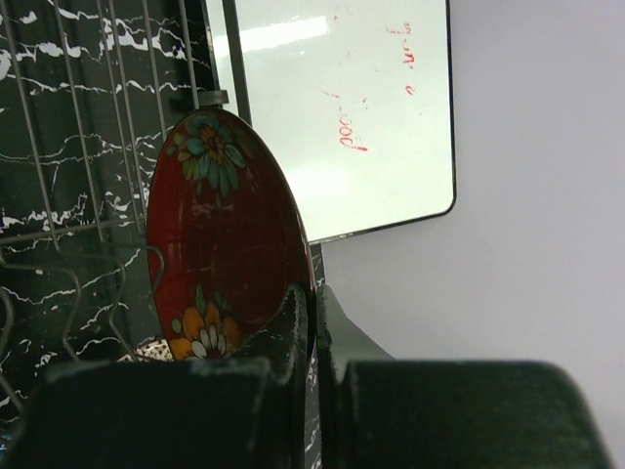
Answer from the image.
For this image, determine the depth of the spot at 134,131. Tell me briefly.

Approximately 31.7 cm.

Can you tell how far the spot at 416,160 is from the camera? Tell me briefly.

Depth: 48.0 cm.

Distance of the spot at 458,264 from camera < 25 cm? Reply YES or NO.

NO

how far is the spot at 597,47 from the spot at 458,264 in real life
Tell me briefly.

Close to 29.6 cm.

